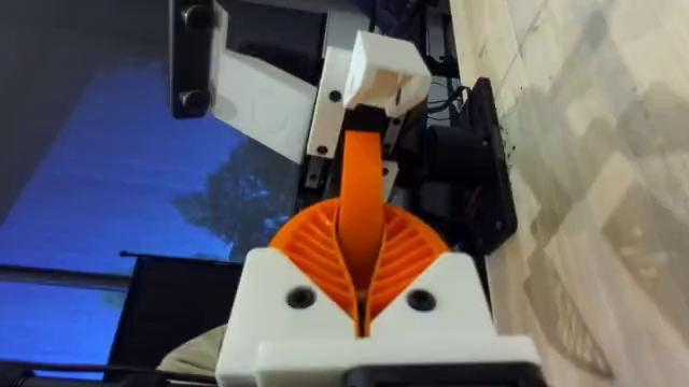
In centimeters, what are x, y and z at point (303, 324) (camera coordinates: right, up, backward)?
(-1.3, -3.8, -10.9)

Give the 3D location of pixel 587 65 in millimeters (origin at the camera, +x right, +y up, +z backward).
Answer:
(174, 90, -288)

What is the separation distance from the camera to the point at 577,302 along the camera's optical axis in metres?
0.268

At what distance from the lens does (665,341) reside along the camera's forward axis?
0.658 ft

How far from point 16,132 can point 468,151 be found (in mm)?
3130

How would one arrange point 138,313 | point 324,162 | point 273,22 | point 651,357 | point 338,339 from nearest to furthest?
point 338,339 → point 651,357 → point 324,162 → point 138,313 → point 273,22

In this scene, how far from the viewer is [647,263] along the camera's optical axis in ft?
0.712

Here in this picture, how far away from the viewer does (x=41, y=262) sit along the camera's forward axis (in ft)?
7.340

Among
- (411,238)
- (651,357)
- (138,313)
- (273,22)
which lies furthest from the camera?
(273,22)

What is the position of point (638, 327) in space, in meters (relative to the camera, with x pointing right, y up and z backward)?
(0.161, -0.077, -0.218)

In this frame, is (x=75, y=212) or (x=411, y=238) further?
(x=75, y=212)

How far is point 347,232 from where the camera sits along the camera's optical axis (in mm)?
145

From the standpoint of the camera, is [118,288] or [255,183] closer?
[118,288]

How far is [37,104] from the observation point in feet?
8.641

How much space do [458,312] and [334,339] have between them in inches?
1.41

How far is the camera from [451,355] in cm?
9.5

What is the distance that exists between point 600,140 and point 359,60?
178 mm

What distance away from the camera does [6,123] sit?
8.381 feet

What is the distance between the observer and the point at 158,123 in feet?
8.956

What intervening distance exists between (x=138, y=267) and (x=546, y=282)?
71.58 inches

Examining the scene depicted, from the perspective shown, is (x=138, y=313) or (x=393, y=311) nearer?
(x=393, y=311)

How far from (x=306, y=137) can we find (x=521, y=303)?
0.231 m

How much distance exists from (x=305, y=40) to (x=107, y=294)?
246.9 centimetres
